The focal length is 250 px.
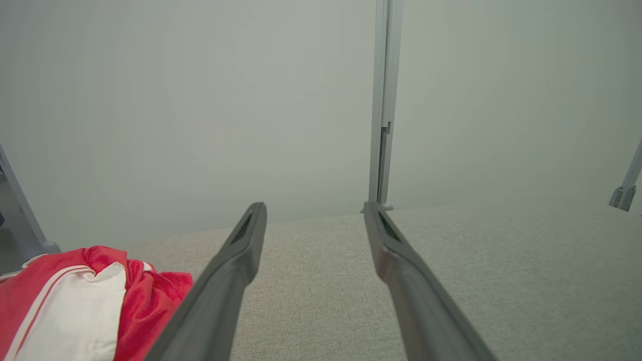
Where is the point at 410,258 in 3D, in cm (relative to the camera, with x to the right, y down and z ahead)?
(2.6, 2.4, 7.1)

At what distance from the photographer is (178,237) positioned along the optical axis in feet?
1.450

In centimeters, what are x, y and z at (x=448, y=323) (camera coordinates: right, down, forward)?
(2.8, 3.3, 5.4)

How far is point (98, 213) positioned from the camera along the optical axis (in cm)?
63.6

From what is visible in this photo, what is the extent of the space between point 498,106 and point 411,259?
2.753 ft

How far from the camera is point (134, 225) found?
0.663 meters

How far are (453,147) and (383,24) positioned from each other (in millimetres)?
404

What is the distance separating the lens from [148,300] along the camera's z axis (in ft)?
0.746

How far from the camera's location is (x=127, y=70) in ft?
1.763

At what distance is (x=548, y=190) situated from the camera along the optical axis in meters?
0.838

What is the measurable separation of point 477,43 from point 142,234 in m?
1.038

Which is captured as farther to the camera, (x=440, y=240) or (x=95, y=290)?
(x=440, y=240)

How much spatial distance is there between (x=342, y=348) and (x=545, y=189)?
98.3 centimetres

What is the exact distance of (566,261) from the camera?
1.011 ft

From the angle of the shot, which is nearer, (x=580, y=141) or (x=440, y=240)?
(x=440, y=240)

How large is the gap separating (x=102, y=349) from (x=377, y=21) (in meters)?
0.717

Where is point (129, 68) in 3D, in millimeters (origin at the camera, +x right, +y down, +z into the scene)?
(-423, -237, 537)

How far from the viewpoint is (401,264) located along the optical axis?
71mm

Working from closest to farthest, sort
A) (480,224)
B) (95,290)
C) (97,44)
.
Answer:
(95,290) → (480,224) → (97,44)

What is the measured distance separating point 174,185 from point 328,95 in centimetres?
46.1

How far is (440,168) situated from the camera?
2.509ft

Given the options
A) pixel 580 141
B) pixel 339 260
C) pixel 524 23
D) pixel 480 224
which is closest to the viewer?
pixel 339 260

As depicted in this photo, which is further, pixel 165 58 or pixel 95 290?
pixel 165 58
